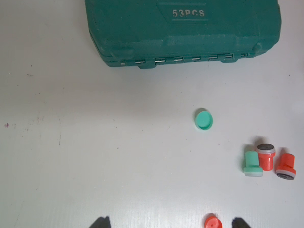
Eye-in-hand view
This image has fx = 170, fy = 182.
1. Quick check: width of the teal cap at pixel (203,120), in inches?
1.1 inches
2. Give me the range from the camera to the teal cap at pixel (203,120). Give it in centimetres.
25.6 centimetres
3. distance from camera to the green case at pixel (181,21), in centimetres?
19.6 centimetres
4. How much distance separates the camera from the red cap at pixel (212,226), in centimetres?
25.5 centimetres
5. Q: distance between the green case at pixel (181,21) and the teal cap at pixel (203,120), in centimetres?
12.5 centimetres
